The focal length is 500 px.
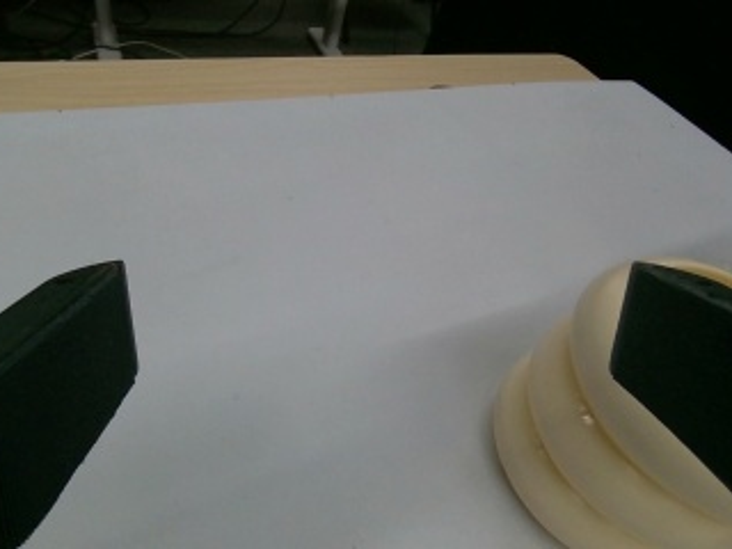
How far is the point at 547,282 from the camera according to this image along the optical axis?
32.4cm

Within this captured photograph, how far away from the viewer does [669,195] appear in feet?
1.43

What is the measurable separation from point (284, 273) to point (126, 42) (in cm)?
155.6

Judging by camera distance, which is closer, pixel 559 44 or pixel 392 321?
pixel 392 321

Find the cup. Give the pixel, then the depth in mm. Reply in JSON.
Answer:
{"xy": [586, 435], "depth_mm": 181}

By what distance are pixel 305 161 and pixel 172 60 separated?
0.585 ft

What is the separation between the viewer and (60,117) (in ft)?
1.02

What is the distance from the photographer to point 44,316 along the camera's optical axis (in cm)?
6.6

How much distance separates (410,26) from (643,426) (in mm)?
2195

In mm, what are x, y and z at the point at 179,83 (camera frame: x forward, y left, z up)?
(395, 152, 155)

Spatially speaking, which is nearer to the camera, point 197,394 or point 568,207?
point 197,394

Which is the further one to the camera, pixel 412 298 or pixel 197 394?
pixel 412 298

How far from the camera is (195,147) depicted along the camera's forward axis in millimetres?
324

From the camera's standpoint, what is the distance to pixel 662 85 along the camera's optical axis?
1034 millimetres

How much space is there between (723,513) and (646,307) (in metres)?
0.11

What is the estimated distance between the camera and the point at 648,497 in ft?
0.56

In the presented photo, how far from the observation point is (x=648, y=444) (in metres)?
0.16

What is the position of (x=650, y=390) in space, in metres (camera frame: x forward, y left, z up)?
(0.092, -0.051, -0.021)
